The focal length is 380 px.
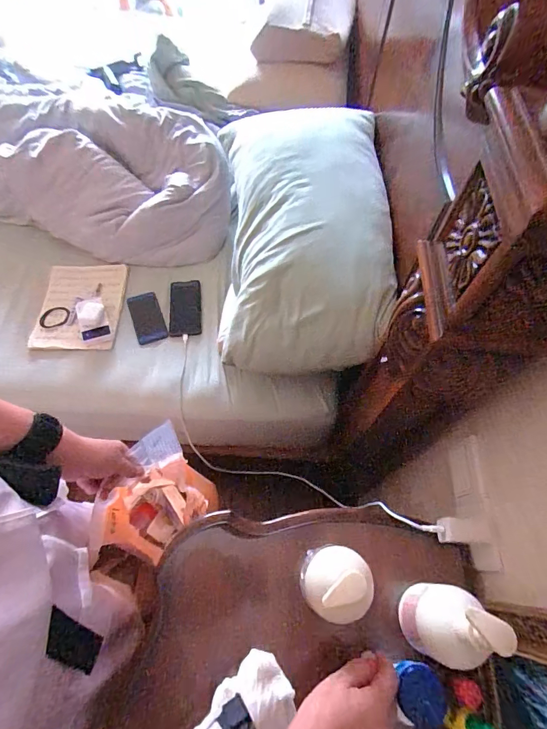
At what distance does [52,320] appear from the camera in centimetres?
87.2

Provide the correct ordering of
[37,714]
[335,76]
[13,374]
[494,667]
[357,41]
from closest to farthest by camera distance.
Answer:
[37,714], [494,667], [13,374], [357,41], [335,76]

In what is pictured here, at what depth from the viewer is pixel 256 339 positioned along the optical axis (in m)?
0.72

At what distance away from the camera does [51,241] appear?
3.170ft

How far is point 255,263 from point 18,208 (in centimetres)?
66.0

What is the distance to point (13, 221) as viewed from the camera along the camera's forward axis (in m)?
0.97

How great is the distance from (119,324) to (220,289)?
0.27 m

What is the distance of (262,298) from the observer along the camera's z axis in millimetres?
703

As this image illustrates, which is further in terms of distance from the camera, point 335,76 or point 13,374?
point 335,76

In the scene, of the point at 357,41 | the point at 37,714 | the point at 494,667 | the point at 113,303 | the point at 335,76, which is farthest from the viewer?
the point at 335,76

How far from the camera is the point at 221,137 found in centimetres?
94.3

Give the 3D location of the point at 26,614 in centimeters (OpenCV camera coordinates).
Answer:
(-17.4, 17.6, 27.0)

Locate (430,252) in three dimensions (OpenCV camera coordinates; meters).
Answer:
(0.168, -0.121, 0.412)

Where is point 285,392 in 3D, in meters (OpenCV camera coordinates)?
(0.025, 0.058, 0.791)

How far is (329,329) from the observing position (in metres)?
0.67

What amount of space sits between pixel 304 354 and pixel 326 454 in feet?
0.96

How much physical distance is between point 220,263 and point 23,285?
0.51 metres

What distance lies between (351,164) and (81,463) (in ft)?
2.33

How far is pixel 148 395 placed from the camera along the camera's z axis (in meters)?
0.83

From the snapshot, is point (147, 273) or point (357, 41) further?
point (357, 41)

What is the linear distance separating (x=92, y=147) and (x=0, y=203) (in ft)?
0.92

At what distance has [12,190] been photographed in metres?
0.94

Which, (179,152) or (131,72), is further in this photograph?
(131,72)
